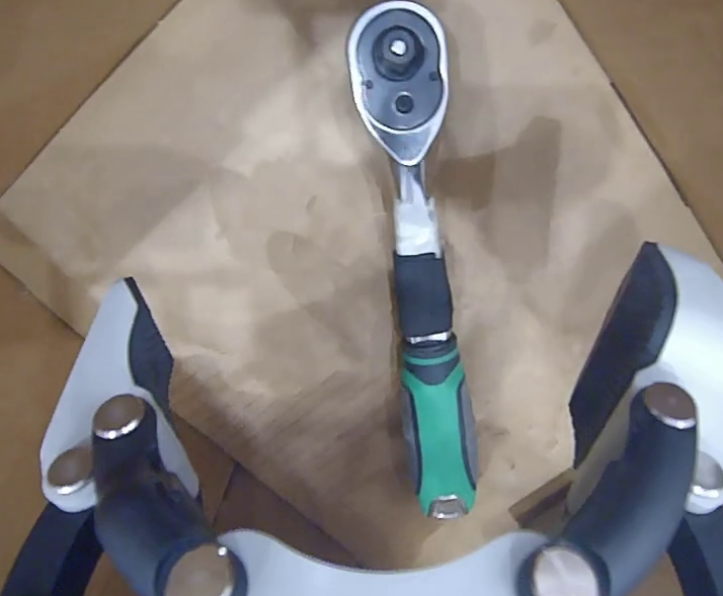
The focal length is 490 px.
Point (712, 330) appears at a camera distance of 8.0 cm.
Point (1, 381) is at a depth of 18.3 cm.
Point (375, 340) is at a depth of 21.0 cm.
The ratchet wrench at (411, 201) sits 17.2 cm from the camera.
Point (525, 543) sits 6.6 cm from the camera.
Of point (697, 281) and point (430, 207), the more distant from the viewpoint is point (430, 207).
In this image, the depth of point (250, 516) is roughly 22.8 cm.
